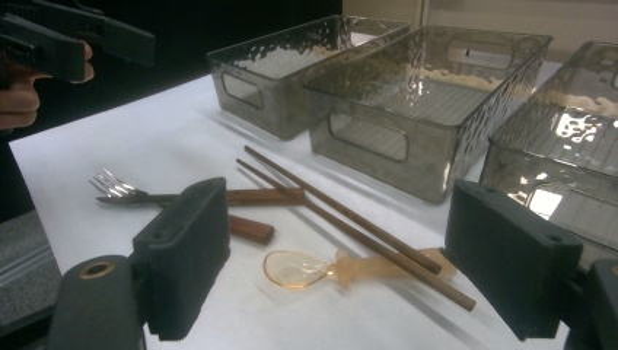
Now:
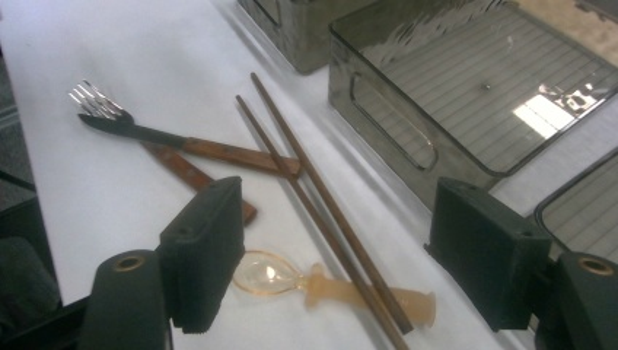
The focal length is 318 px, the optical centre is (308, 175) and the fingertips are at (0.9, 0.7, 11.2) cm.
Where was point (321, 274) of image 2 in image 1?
[346, 256]
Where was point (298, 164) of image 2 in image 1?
[300, 190]
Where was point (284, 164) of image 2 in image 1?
[290, 190]
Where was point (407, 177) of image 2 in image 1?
[391, 178]
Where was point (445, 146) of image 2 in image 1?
[412, 128]
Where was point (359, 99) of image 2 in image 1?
[337, 133]
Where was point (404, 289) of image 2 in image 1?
[423, 247]
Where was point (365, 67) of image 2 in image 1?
[337, 101]
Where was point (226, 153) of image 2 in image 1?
[237, 195]
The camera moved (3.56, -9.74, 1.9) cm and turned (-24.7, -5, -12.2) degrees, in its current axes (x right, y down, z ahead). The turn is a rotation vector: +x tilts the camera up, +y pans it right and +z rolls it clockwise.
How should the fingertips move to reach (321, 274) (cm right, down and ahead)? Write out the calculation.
In image 1: (346, 256)
Lens distortion: small
Without the rotation = (346, 256) rotated by (24.7, 5, 12.2) degrees = (370, 127)
Shift in y = 127 - 274 = -147 px
Pixels from centre = 127 - 175 = -48 px
Depth = (focal length * move down - pixels from centre * move ahead) / shift = (318 * (-9.74) - (-48) * 1.9) / (-147) = (-3097.32 - (-91.2)) / (-147) = -3006.12 / (-147) = 20.4 cm
Right of the camera = (x - centre x) * depth / focal length = (321 - 308) * 20.4 / 318 = 0.8 cm
Down from the camera = (y - centre y) * depth / focal length = (274 - 175) * 20.4 / 318 = 6.4 cm
Offset = (right, down, depth) - fingertips = (0.8, 6.4, 20.4) - (0.9, 0.7, 11.2) = (-0.1, 5.7, 9.2) cm
Would closing now pinch that exact spot? no
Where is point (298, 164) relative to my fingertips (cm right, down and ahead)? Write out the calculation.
In image 1: (300, 190)
Lens distortion: small
Without the rotation = (300, 190) rotated by (24.7, 5, 12.2) degrees = (341, 48)
Shift in y = 48 - 164 = -116 px
Pixels from centre = 48 - 175 = -127 px
Depth = (focal length * move down - pixels from centre * move ahead) / shift = (318 * (-9.74) - (-127) * 1.9) / (-116) = (-3097.32 - (-241.3)) / (-116) = -2856.02 / (-116) = 24.6 cm
Right of the camera = (x - centre x) * depth / focal length = (298 - 308) * 24.6 / 318 = -0.8 cm
Down from the camera = (y - centre y) * depth / focal length = (164 - 175) * 24.6 / 318 = -0.9 cm
Offset = (right, down, depth) - fingertips = (-0.8, -0.9, 24.6) - (0.9, 0.7, 11.2) = (-1.7, -1.6, 13.4) cm
Would closing now pinch that exact spot? no
